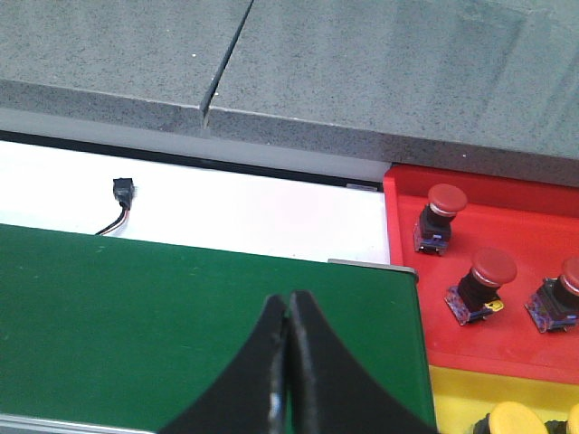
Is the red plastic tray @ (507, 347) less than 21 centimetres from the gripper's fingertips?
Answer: no
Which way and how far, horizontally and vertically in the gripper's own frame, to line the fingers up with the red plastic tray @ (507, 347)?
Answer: right 19.8 centimetres, down 19.6 centimetres
